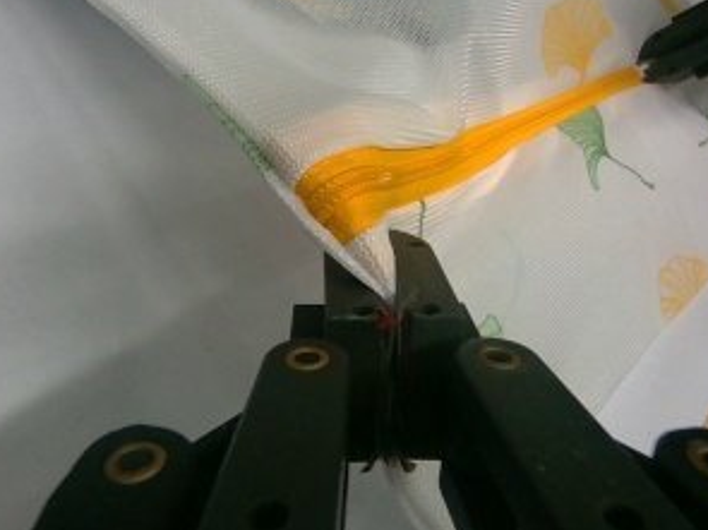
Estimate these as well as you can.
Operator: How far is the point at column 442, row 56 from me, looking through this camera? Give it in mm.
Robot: 208 mm
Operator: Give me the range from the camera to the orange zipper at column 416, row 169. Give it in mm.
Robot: 171 mm
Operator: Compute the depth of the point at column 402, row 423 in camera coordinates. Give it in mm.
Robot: 81 mm
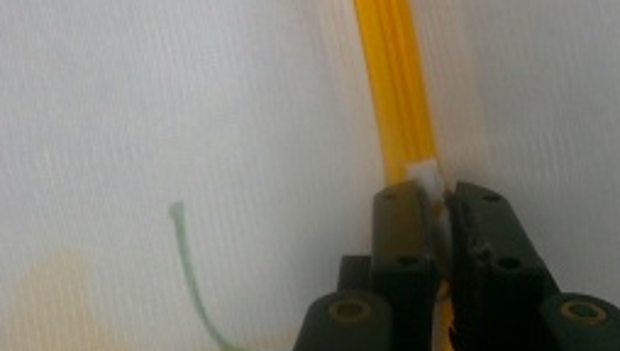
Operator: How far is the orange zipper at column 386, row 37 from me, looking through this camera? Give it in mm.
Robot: 94 mm
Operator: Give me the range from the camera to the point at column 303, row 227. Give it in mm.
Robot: 97 mm
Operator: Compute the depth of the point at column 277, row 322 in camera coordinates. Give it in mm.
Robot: 115 mm
